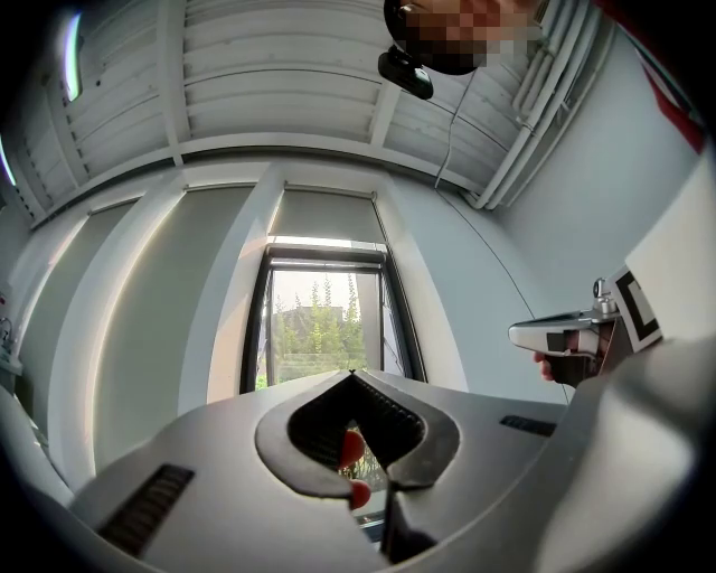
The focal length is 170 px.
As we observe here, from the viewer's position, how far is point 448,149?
4.106 feet

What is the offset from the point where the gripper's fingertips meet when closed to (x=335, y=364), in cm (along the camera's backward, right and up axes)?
(-80.1, -13.5, -38.7)

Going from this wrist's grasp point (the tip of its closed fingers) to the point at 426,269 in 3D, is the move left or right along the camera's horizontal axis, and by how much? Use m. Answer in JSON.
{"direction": "right", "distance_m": 0.300}

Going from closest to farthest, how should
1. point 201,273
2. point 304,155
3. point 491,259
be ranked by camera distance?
point 201,273
point 491,259
point 304,155

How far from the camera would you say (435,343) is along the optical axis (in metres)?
0.642

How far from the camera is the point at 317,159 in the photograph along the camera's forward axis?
3.757ft

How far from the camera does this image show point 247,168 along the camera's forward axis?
38.81 inches

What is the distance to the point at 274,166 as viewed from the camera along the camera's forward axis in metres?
0.961

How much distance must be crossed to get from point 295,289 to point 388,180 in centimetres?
107.3

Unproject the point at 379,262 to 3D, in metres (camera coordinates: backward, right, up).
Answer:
(-1.048, 0.140, 0.155)

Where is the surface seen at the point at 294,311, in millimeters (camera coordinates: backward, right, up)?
(-948, -365, -144)

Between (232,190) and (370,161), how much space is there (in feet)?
3.875

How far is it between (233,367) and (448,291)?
2.846 feet

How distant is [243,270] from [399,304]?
0.746 m

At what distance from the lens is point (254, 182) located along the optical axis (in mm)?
1075

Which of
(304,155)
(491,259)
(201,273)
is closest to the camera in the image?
(201,273)

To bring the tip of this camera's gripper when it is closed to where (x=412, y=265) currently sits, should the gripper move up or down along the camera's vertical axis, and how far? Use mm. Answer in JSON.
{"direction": "up", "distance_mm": 162}

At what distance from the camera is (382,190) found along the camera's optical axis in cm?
121.5

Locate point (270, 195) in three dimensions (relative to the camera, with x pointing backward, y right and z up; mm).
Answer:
(-871, -519, 547)

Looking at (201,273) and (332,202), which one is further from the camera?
(332,202)

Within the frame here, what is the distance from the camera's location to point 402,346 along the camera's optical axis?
2.532 ft

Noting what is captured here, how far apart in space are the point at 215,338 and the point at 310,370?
24.21 inches

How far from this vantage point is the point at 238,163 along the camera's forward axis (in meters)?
0.941

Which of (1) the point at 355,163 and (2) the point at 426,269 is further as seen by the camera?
(1) the point at 355,163

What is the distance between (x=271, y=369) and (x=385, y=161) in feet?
5.990

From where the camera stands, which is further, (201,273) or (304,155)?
(304,155)

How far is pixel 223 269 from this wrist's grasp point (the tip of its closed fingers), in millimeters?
600
